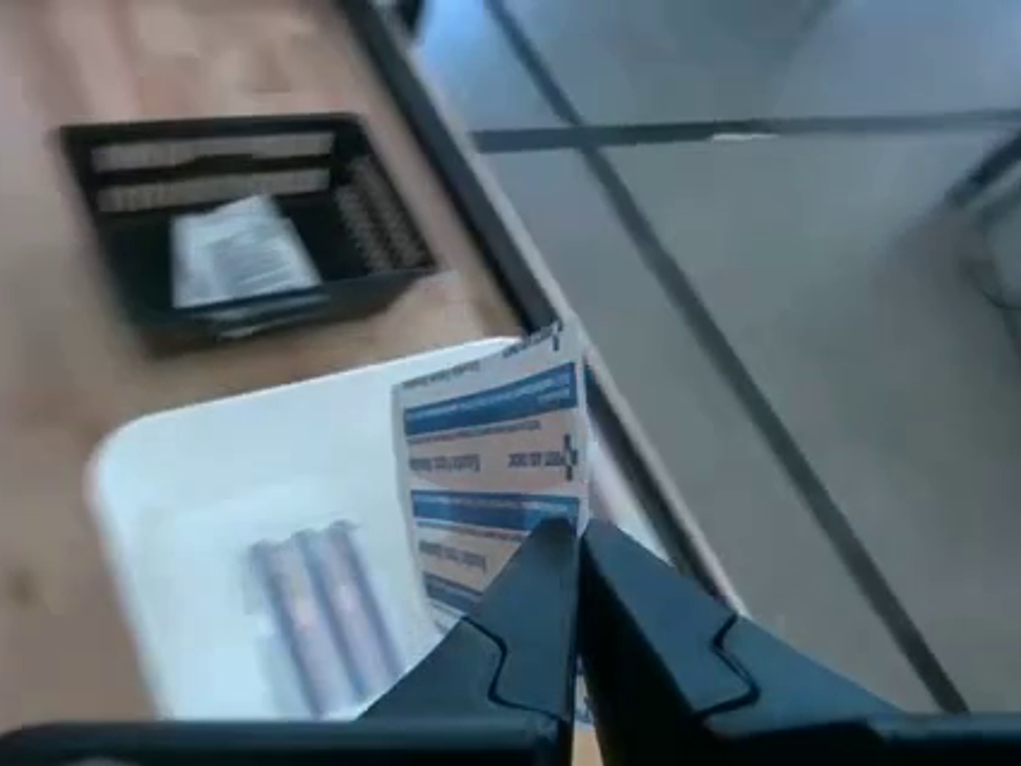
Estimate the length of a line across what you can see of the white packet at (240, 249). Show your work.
Actual size ≈ 6.3 cm
Opposite edges: (174, 261), (299, 239)
Size in pixels = sqrt((299 - 174)^2 + (261 - 239)^2) = 127 px
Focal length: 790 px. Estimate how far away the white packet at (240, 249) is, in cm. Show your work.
Distance from the camera = focal length * actual size / size in pixels = 790 * 6.3 / 127 = 39.2 cm
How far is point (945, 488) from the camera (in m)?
1.947
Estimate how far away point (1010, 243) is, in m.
2.713
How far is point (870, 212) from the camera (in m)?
2.463
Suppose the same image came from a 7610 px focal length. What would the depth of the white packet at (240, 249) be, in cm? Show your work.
Distance from the camera = focal length * actual size / size in pixels = 7610 * 6.3 / 127 = 377.5 cm
